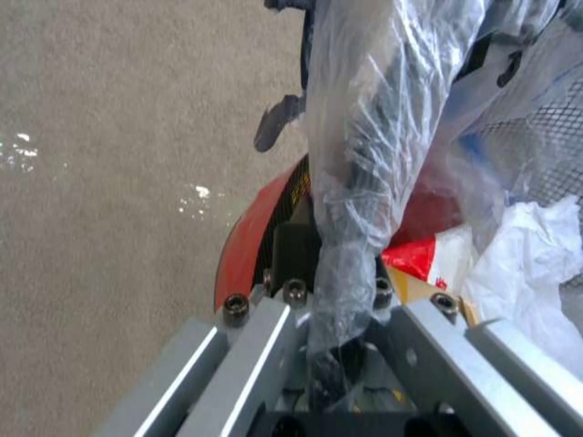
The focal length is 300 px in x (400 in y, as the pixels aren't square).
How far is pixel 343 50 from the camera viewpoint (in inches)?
3.58

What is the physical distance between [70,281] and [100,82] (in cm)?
21.3

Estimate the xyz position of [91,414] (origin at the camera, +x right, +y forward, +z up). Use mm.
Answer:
(-229, 334, -170)

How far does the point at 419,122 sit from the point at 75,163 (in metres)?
0.427

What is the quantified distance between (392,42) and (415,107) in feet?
0.050

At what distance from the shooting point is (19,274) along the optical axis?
318 millimetres

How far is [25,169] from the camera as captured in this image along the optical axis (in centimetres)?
34.0

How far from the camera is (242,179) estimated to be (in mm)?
549

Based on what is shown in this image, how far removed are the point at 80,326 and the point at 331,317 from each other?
0.374m

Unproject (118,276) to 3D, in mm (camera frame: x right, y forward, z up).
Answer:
(-224, 378, -58)

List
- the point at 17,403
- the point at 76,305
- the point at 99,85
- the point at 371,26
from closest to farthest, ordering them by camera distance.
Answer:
the point at 371,26 < the point at 17,403 < the point at 76,305 < the point at 99,85

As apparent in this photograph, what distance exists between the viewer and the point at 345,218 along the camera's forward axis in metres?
0.086

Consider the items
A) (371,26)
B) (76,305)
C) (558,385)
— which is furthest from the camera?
(76,305)

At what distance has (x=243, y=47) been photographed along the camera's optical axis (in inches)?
24.77

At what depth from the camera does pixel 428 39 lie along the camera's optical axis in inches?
3.31

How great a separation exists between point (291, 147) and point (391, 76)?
0.586m

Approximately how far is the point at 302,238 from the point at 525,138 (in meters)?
0.139

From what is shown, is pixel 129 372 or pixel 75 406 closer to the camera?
pixel 75 406

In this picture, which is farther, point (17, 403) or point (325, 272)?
point (17, 403)

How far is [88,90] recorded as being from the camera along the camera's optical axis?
1.324 ft

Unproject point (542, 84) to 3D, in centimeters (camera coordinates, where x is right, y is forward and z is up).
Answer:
(11.9, 14.1, 4.7)

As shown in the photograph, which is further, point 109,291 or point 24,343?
point 109,291

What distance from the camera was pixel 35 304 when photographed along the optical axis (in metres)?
0.321
